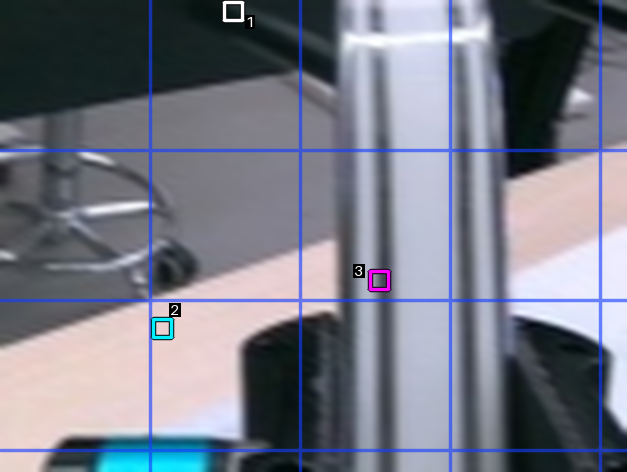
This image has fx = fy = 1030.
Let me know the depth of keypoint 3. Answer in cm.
9.3 cm
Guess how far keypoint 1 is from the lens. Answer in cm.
13.8 cm
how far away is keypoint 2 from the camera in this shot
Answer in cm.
41.9 cm
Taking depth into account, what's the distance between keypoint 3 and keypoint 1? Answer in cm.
5.9 cm
